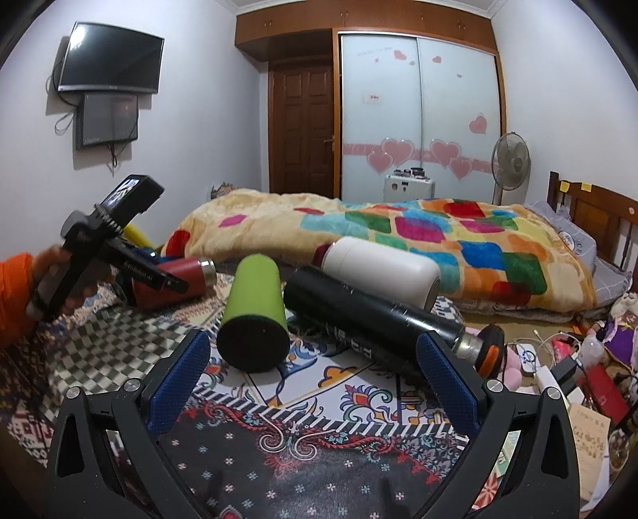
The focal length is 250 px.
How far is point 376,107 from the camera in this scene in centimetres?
175.6

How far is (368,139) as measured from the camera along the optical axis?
189.4 cm

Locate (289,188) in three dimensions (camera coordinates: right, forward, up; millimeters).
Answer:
(-272, 2866, 921)

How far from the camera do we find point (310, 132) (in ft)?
8.25

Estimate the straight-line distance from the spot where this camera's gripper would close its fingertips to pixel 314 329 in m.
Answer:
0.15

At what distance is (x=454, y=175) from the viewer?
1.78m

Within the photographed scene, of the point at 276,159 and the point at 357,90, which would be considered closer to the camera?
the point at 357,90

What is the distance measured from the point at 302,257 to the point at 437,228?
475 millimetres

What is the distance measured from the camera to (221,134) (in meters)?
1.94

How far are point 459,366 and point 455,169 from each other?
222.3 centimetres

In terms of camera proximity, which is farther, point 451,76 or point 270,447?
point 451,76

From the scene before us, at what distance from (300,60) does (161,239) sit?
2498 millimetres

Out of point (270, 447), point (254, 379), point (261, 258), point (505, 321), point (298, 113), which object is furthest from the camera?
point (298, 113)

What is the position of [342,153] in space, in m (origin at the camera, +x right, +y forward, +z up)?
(0.270, 2.005, 0.974)

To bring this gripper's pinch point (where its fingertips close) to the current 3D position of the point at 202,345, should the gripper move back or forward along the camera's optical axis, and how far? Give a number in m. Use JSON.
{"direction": "back", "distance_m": 0.027}

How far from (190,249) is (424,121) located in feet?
6.62

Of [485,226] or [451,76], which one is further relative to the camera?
[451,76]

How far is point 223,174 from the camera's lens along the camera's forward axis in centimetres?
209.5

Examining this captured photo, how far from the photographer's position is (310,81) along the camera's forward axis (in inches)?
88.88

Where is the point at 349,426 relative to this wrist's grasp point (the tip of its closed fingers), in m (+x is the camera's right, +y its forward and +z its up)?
(0.028, 0.031, -0.089)

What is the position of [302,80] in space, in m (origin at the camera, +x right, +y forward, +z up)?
(-0.105, 2.276, 2.127)

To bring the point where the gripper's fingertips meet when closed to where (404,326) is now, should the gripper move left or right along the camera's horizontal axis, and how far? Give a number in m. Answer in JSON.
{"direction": "right", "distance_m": 0.074}

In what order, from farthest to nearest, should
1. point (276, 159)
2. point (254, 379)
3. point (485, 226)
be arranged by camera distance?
point (276, 159), point (485, 226), point (254, 379)

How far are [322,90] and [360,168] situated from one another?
118.5 centimetres

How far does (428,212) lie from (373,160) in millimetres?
1305

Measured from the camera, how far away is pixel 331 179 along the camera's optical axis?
2671 mm

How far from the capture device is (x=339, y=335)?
0.23m
